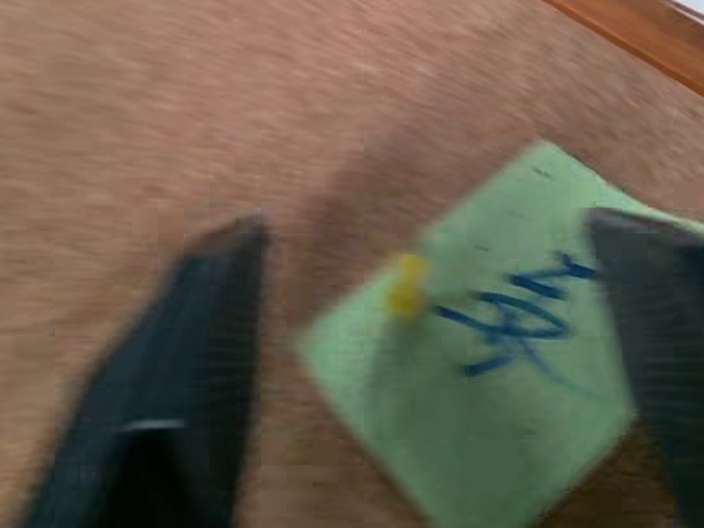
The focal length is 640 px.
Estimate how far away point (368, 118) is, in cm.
14.3
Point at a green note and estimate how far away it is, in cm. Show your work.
Location: (535, 377)
Edges: (449, 211), (631, 426)
Span in pixels = √((631 - 449)² + (426 - 211)²) = 282 px
True span ≈ 5.0 cm
Distance from the camera = focal length · true span / span in pixels = 640 · 5.0 / 282 = 11.3 cm
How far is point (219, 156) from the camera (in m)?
0.140
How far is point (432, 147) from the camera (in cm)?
13.7
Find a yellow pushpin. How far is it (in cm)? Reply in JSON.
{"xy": [408, 282], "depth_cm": 12.0}
